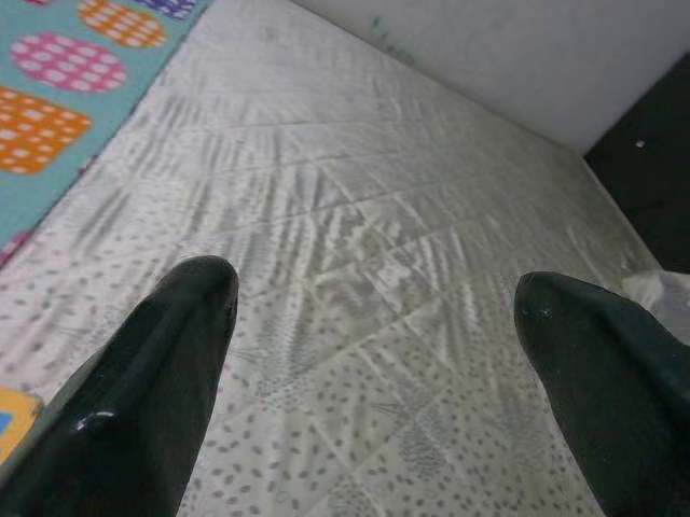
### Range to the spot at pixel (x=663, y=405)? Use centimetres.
Around 6.1 cm.

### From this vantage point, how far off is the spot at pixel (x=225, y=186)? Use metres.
The spot at pixel (x=225, y=186) sits about 0.563 m away.

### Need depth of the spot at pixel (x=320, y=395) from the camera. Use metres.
0.424 m, roughly.

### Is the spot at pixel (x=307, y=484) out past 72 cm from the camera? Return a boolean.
False

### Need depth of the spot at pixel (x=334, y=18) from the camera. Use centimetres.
The spot at pixel (x=334, y=18) sits about 123.5 cm away.

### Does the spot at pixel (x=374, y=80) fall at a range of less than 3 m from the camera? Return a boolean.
True

